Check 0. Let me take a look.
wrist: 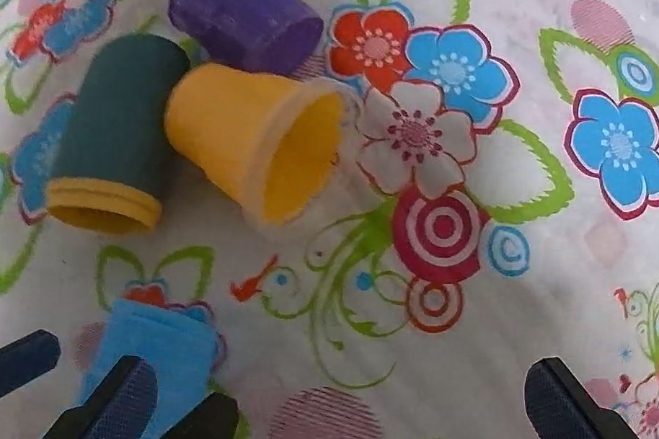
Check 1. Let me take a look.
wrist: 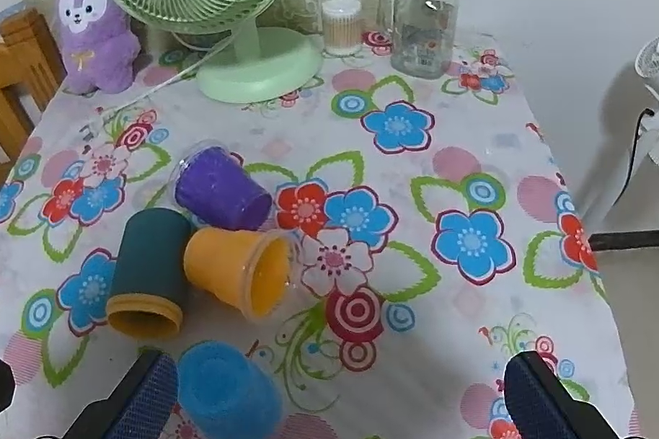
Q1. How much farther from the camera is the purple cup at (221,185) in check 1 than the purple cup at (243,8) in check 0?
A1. 17.7 centimetres

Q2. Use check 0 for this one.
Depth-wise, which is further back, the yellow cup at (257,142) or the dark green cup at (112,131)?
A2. The dark green cup

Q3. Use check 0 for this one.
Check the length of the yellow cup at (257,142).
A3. 9.2 centimetres

